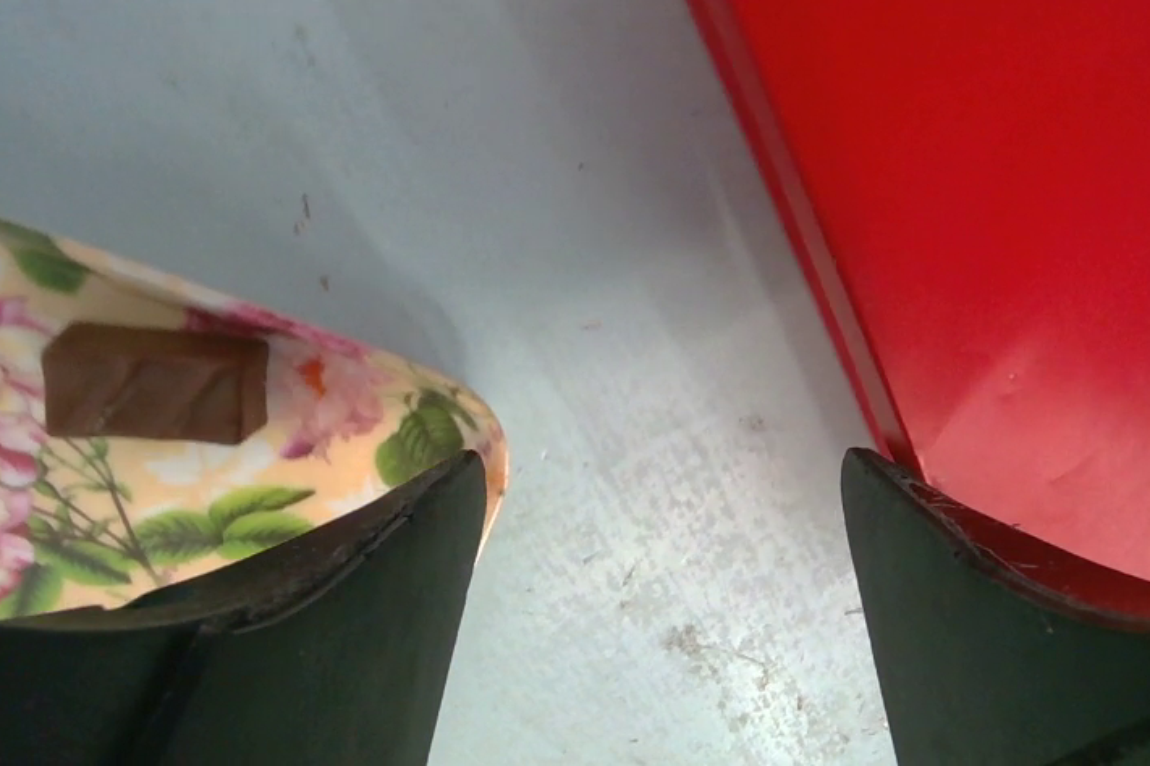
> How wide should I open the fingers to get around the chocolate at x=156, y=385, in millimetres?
22mm
